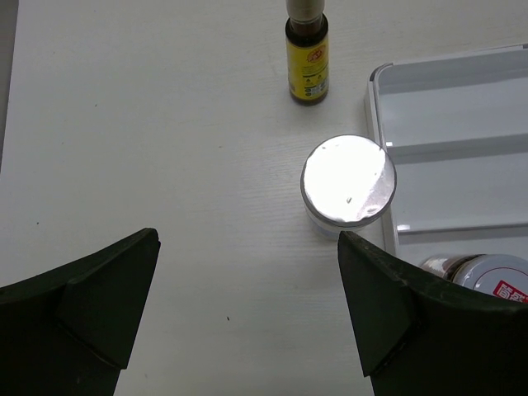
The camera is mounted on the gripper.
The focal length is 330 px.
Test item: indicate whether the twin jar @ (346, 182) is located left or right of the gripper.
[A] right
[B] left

[A]

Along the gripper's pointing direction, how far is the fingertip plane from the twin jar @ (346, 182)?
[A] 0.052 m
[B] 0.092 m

[A]

